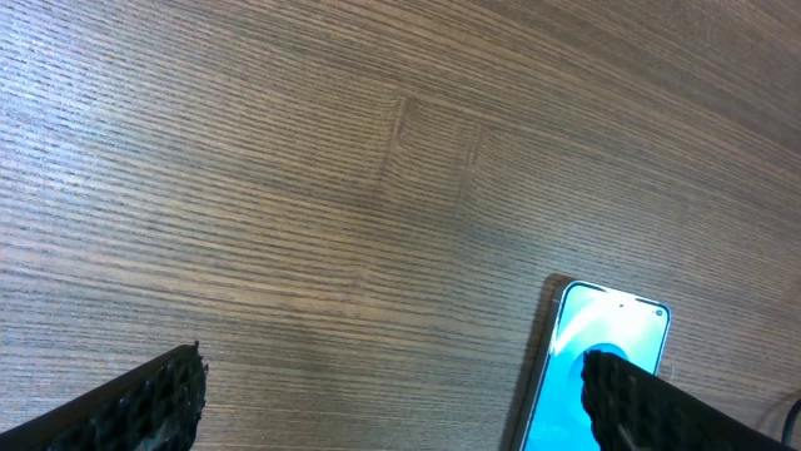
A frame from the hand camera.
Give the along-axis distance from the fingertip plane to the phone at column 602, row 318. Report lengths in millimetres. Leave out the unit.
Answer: 88
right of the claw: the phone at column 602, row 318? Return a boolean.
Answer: True
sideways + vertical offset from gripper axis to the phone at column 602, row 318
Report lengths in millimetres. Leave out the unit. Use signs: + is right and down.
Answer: (100, 56)
